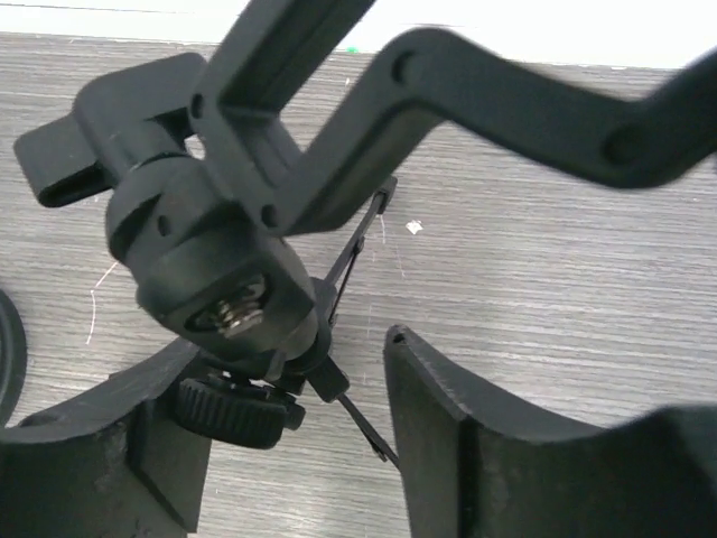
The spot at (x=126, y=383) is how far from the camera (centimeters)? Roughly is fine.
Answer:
9
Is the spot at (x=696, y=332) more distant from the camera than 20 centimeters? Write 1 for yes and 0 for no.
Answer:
1
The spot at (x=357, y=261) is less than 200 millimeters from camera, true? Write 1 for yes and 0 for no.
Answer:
0
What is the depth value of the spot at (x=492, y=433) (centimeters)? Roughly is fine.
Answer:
7
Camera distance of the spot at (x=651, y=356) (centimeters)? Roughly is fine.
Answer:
24
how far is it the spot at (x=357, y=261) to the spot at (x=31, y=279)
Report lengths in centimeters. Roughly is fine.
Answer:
18
